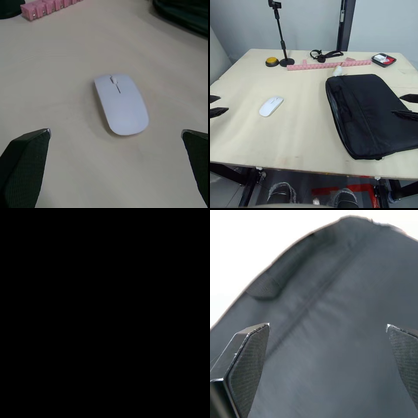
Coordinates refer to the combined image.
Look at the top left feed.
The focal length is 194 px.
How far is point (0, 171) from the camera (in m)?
0.062
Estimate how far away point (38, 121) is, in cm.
24.8
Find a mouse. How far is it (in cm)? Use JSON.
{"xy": [120, 104], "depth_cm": 26.0}
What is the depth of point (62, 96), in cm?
27.6
